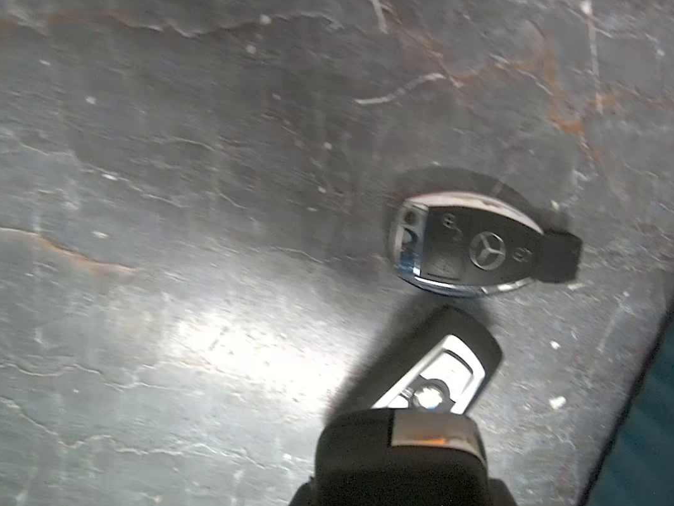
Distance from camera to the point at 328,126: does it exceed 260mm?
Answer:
no
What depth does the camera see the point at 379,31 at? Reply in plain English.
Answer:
It's roughly 148mm from the lens.
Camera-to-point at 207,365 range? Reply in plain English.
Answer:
It's roughly 169mm from the lens.
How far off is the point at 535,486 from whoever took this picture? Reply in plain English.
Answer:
190mm from the camera.
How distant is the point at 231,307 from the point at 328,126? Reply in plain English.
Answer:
About 71mm, straight-line.
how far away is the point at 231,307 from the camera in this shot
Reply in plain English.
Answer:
Close to 165mm.
